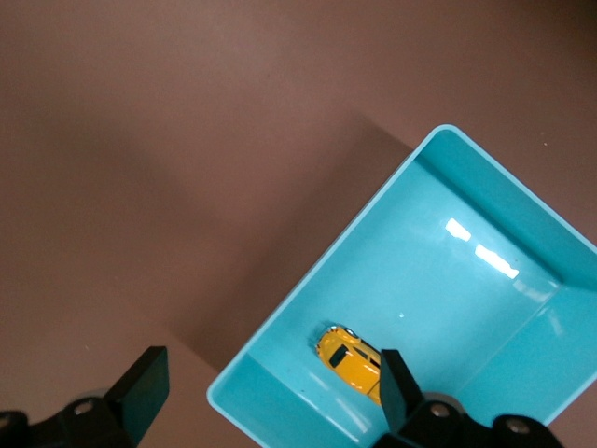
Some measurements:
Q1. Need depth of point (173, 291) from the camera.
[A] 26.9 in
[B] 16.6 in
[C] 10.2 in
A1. B

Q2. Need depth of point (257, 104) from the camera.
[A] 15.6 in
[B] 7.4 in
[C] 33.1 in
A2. A

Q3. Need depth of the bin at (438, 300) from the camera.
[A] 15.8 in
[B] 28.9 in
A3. A

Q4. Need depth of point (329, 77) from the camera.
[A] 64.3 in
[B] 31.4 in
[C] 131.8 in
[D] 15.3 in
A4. D

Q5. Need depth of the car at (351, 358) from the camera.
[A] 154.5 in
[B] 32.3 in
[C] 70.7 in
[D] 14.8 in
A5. D

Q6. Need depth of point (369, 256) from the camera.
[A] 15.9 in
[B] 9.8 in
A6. A

